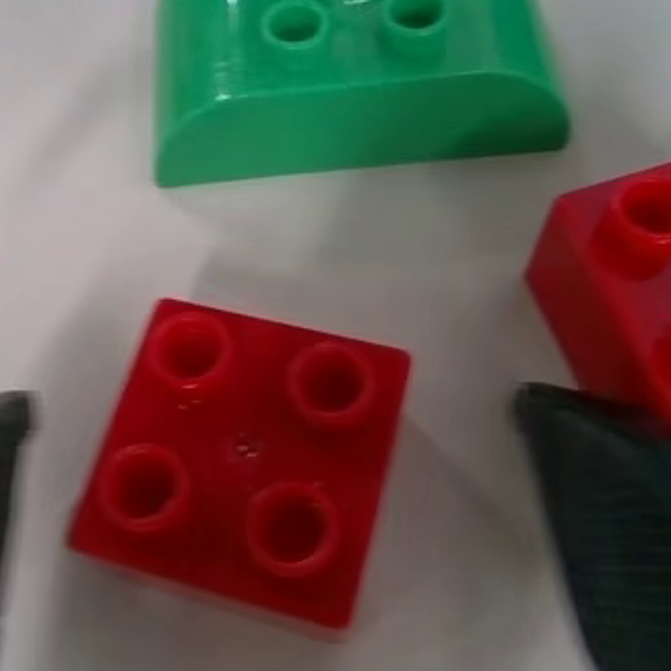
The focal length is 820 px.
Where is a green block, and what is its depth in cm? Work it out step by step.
Location: (382, 42)
Endpoints: (157, 59), (541, 22)
Apparent size = sqrt((541 - 157)**2 + (59 - 22)**2) = 386 px
Real size ~ 5.4 cm
Depth = focal length * real size / apparent size = 820 * 5.4 / 386 = 11.5 cm
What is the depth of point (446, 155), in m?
0.119
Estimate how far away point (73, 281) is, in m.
0.119
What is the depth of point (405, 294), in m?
0.112
